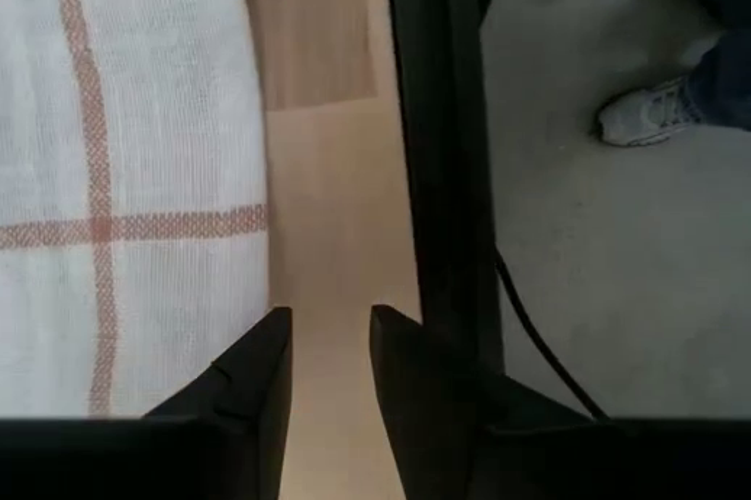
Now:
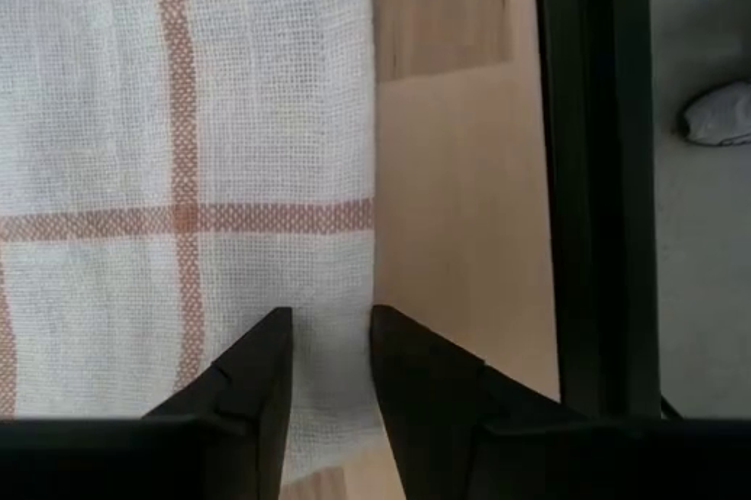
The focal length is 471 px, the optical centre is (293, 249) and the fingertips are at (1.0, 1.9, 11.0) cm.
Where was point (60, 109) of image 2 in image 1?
out of view
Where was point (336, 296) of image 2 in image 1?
[233, 294]
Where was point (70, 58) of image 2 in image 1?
out of view
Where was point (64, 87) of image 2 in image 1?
out of view
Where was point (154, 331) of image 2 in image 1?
[72, 332]
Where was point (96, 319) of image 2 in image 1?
[17, 324]
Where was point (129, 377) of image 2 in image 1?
[49, 377]
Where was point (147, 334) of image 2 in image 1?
[65, 335]
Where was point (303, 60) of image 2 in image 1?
[198, 88]
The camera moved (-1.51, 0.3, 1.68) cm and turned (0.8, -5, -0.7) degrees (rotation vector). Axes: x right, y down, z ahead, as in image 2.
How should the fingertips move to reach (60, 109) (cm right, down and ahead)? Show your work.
Match in image 1: out of view, so can't triangulate
Depth: about 11.0 cm
Right of the camera = (x - centre x) * depth / focal length = (60 - 293) * 11.0 / 471 = -5.4 cm
Down from the camera = (y - centre y) * depth / focal length = (109 - 249) * 11.0 / 471 = -3.3 cm
Offset = (right, down, depth) - fingertips = (-5.4, -3.3, 11.0) - (1.0, 1.9, 11.0) = (-6.4, -5.2, 0.0) cm
Between the fingers? no
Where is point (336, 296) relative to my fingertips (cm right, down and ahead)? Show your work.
Match in image 1: (233, 294)
Lens distortion: small
Without the rotation = (233, 294) rotated by (-0.8, 5, 0.7) degrees = (274, 300)
Disparity in x = 274 - 336 = -62 px
Pixels from centre = 274 - 293 = -19 px
Depth = (focal length * move right - pixels from centre * move ahead) / disparity = (471 * (-1.51) - (-19) * 1.68) / (-62) = (-711.21 - (-31.92)) / (-62) = -679.29 / (-62) = 11.0 cm
Right of the camera = (x - centre x) * depth / focal length = (336 - 293) * 11.0 / 471 = 1.0 cm
Down from the camera = (y - centre y) * depth / focal length = (296 - 249) * 11.0 / 471 = 1.1 cm
Offset = (right, down, depth) - fingertips = (1.0, 1.1, 11.0) - (1.0, 1.9, 11.0) = (0.0, -0.8, 0.0) cm
Between the fingers? yes
